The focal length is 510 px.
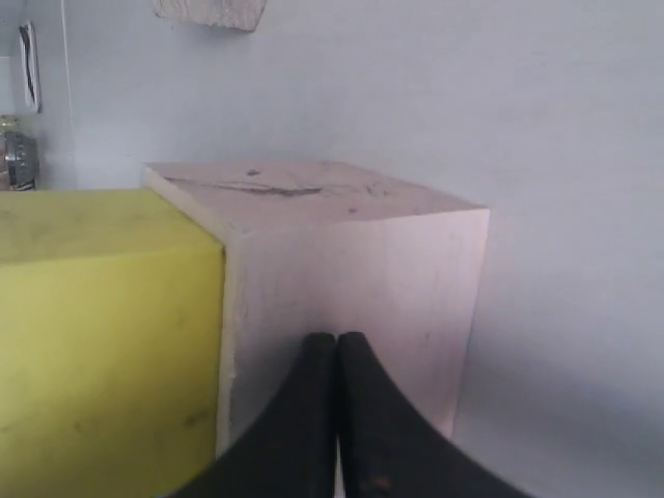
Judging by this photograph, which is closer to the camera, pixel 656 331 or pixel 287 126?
pixel 656 331

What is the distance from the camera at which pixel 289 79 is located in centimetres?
24.1

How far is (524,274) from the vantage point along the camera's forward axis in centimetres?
14.2

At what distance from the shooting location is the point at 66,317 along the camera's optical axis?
93 mm

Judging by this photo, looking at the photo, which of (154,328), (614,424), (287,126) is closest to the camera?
(154,328)

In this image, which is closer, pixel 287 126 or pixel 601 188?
pixel 601 188

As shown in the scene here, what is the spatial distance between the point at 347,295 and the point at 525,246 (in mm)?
54

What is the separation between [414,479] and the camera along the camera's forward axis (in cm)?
6.3

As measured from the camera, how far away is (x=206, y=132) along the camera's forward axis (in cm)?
33.4

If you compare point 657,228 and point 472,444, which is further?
point 472,444

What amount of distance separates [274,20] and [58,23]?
0.729 metres

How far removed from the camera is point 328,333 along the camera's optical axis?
117 mm

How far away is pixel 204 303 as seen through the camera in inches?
4.27

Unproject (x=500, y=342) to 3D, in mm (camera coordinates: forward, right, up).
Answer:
(151, 50, -33)

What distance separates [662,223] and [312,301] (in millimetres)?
78

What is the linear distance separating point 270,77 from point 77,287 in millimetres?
185

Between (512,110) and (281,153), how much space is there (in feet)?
0.439

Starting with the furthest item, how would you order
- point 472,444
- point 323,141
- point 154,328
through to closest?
point 323,141 > point 472,444 > point 154,328

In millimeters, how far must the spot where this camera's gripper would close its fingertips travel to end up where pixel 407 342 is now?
30

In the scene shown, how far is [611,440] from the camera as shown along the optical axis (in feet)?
0.413

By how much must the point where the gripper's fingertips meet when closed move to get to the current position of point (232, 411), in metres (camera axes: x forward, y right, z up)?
(-0.009, -0.023, -0.006)

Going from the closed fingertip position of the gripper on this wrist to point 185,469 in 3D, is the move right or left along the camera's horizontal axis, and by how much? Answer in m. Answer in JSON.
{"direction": "left", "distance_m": 0.034}

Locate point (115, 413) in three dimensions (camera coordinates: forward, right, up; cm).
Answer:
(10.4, -4.3, -3.7)

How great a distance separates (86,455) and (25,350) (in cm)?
2.7

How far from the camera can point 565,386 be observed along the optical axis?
135 millimetres

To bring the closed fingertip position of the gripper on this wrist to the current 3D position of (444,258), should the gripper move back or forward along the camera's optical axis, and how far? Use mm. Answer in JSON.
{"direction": "forward", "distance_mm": 22}

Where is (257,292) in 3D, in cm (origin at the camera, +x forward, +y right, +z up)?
(10.6, -1.5, -1.3)
